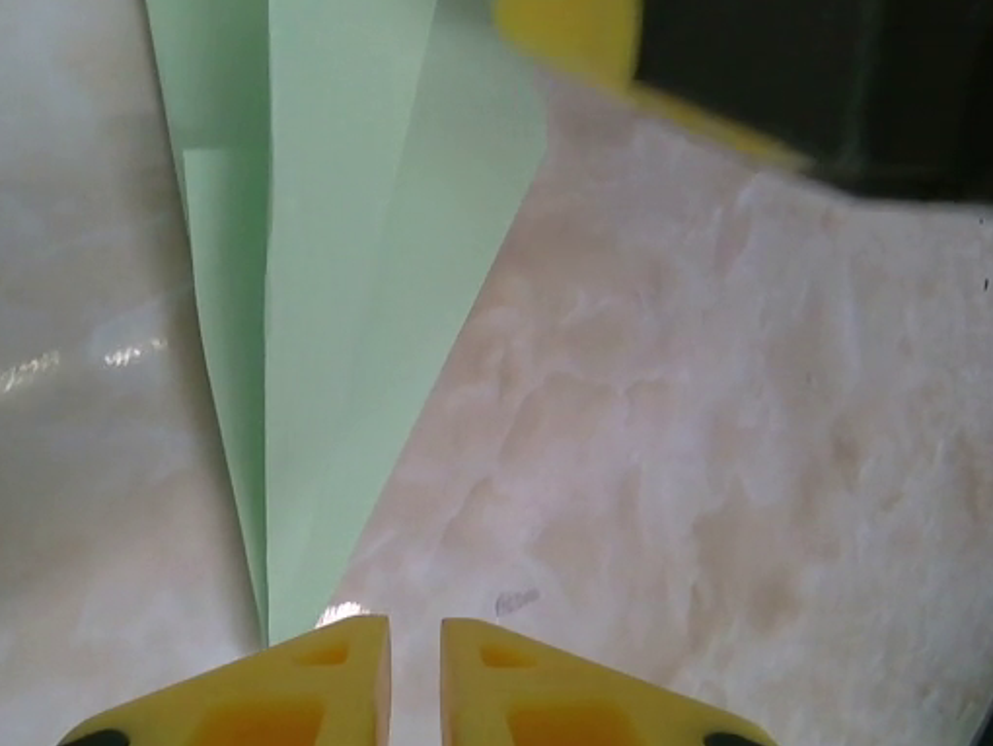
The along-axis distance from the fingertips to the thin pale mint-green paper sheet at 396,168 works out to 9.3 centimetres.
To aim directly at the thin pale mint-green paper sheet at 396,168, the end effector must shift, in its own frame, up.
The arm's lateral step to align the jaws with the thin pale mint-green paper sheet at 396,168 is 0.5 centimetres left.
